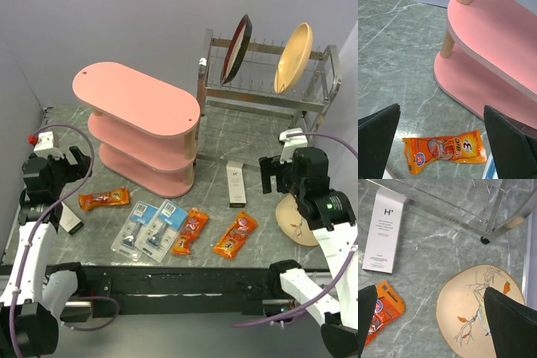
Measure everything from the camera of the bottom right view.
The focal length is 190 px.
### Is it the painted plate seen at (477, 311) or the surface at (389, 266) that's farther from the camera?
the painted plate seen at (477, 311)

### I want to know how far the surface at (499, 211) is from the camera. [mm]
466 millimeters

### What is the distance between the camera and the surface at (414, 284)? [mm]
400 millimeters

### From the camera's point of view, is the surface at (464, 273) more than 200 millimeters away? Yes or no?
yes

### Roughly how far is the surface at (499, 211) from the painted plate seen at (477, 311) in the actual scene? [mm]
246 millimeters

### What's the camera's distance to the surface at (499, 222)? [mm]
463 millimeters

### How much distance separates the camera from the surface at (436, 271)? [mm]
414 millimeters

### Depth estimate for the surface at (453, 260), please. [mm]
426 millimeters

